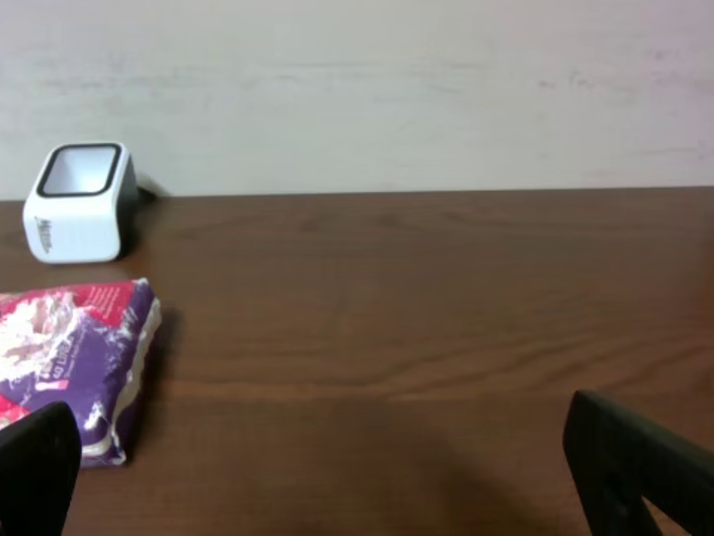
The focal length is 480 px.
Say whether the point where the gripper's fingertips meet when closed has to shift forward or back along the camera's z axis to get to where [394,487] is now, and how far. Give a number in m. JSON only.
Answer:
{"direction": "forward", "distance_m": 0.171}

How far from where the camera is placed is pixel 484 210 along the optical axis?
58.2cm

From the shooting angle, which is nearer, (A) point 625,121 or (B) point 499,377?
(B) point 499,377

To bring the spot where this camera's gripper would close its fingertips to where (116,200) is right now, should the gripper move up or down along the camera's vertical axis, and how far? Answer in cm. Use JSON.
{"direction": "up", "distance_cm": 9.9}

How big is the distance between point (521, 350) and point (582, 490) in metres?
0.28

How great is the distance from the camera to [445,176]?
0.61 meters

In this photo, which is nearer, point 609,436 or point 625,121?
point 609,436

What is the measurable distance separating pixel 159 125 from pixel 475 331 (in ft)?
1.38

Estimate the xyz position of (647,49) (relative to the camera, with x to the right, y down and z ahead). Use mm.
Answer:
(320, -241, 560)

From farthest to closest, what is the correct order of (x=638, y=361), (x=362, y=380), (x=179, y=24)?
1. (x=179, y=24)
2. (x=638, y=361)
3. (x=362, y=380)

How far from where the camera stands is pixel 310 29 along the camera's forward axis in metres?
0.51

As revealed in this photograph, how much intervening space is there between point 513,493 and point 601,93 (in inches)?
19.29

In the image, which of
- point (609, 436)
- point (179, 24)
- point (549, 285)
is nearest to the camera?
point (609, 436)

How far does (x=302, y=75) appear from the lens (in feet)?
1.75

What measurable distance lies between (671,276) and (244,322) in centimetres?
39.1

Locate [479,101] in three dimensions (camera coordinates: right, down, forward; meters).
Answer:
(0.140, -0.192, 0.570)

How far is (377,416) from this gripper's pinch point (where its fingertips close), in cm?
22.3

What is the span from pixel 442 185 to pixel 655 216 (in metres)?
0.24

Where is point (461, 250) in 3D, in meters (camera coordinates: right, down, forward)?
(0.103, -0.017, 0.495)

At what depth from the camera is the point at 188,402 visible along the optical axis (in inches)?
12.11

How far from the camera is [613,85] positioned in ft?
1.89

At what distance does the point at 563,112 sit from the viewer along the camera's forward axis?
1.925 ft

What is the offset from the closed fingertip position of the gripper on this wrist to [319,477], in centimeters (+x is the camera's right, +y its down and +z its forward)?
(-1.2, 8.2, 17.3)

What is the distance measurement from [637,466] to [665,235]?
544 mm

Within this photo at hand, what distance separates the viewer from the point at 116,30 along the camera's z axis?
48.9cm

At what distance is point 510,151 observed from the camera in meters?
0.61
